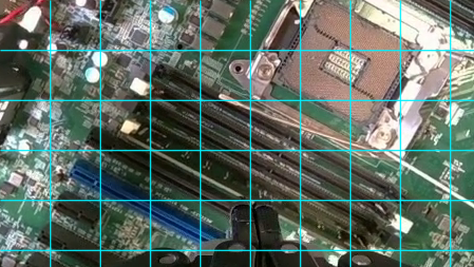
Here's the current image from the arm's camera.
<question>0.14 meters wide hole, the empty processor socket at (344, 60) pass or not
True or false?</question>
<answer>True.</answer>
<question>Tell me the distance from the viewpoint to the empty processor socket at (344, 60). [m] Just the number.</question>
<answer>0.215</answer>
